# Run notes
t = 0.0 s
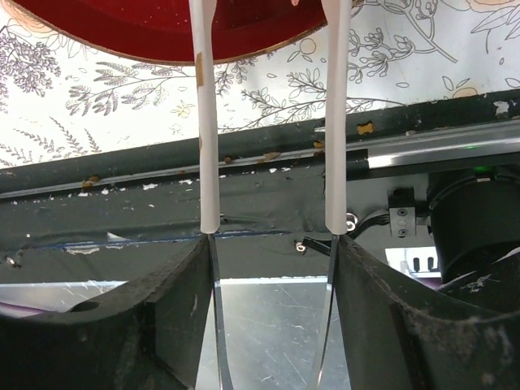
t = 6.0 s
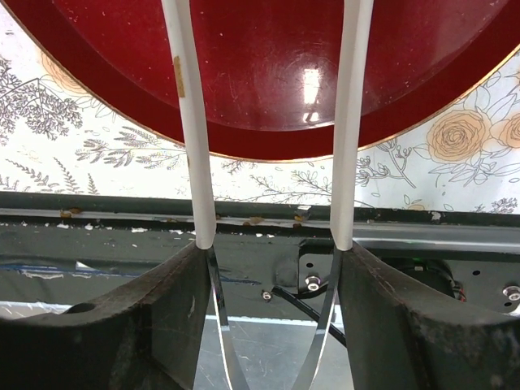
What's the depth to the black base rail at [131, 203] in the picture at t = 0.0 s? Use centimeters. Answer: About 31.6 centimeters.
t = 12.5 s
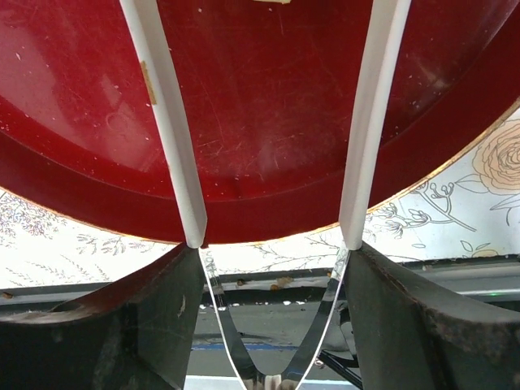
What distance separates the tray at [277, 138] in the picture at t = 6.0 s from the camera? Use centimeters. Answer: About 23.8 centimeters.
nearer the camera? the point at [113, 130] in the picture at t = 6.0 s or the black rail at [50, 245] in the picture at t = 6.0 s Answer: The point at [113, 130] in the picture at t = 6.0 s.
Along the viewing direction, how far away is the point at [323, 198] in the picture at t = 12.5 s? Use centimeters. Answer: About 16.4 centimeters.
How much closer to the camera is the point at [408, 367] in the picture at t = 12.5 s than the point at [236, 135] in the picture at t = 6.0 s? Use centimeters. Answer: 17.0 centimeters.
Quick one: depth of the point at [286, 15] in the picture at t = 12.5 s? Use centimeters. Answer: About 12.7 centimeters.
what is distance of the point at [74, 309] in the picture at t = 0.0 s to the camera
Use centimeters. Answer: About 7.6 centimeters.
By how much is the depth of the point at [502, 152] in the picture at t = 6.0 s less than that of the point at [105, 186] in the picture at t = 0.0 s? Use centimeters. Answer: 8.4 centimeters.
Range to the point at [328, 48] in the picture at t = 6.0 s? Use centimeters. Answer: About 20.5 centimeters.
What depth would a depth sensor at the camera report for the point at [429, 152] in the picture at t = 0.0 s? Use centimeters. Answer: About 22.1 centimeters.
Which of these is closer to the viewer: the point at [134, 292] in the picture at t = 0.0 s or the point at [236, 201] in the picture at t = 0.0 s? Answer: The point at [134, 292] in the picture at t = 0.0 s.
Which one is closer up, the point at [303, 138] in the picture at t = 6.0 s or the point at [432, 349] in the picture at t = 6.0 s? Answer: The point at [432, 349] in the picture at t = 6.0 s.
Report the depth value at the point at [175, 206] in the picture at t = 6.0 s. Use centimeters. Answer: About 30.6 centimeters.
